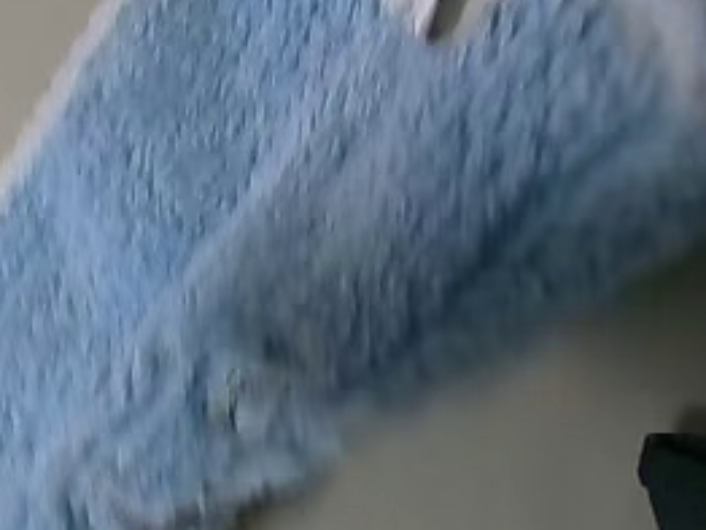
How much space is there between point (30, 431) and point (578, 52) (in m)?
0.101

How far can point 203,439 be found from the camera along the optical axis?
0.401ft

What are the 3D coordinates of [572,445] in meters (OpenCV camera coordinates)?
(0.020, 0.017, 0.105)

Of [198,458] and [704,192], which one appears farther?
[198,458]

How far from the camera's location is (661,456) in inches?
3.71

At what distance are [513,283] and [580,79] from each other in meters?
0.020

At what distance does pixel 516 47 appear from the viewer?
0.092m

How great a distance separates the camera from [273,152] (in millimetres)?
120

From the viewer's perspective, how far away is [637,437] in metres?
0.101

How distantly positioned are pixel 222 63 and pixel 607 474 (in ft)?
0.224

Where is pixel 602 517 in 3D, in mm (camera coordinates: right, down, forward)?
(23, 24, 103)

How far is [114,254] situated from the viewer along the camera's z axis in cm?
14.3

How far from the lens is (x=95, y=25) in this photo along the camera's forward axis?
162 millimetres

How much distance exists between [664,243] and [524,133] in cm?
1.5

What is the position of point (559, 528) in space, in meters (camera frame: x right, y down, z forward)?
(0.020, 0.026, 0.105)

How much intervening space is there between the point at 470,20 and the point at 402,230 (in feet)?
0.063

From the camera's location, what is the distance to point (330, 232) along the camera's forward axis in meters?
0.108

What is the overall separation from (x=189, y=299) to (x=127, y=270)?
0.020m

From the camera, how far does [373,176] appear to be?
0.342 ft
